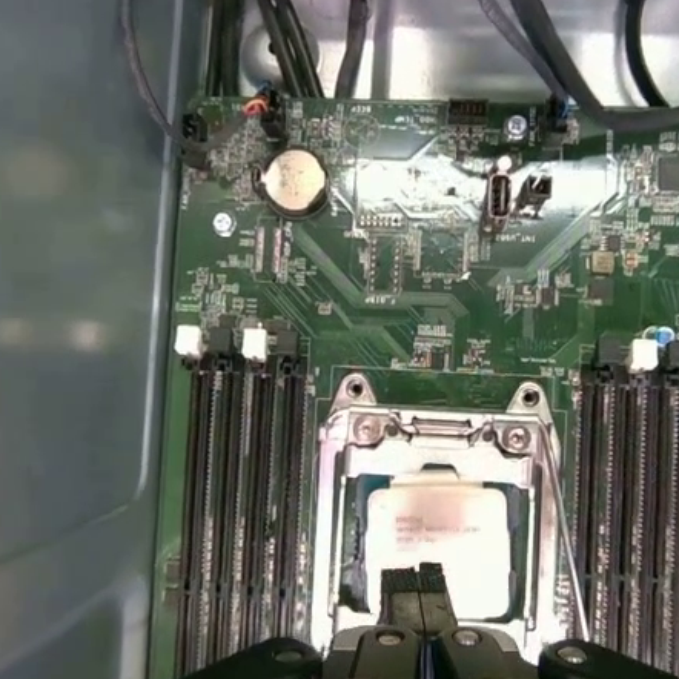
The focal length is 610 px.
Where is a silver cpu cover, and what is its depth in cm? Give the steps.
Position in the image: (446, 487)
Edges: (317, 509), (555, 521)
Apparent span = sqrt((555 - 317)^2 + (521 - 509)^2) = 238 px
True span ≈ 7.4 cm
Depth = focal length * true span / apparent span = 610 * 7.4 / 238 = 19.0 cm
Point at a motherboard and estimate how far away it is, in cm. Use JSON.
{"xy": [541, 354], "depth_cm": 19.4}
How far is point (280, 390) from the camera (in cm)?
19.6
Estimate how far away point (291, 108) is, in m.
0.204
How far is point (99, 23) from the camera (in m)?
0.154
